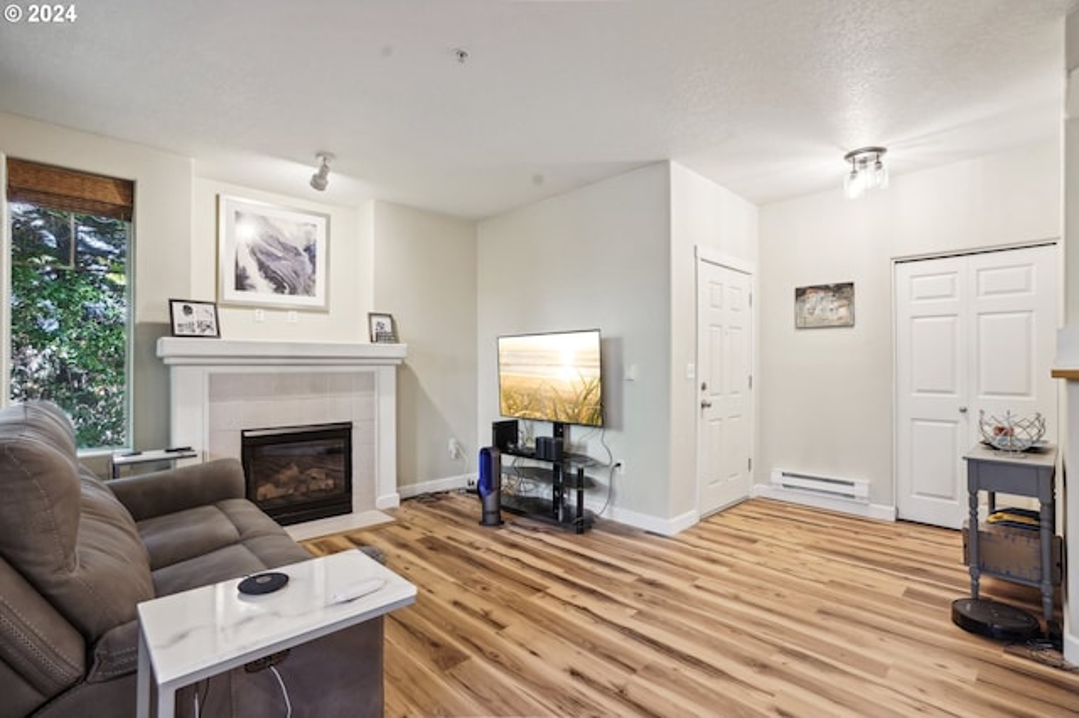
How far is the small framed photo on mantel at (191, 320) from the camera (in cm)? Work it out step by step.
Edges: (169, 319), (219, 319)
True span ≈ 33.8 cm
Span in the image = 219 − 169 = 50 px
Focal length ≈ 520 px
Depth = focal length × true span ÷ span in the image = 520 × 33.8 ÷ 50 = 351.5 cm
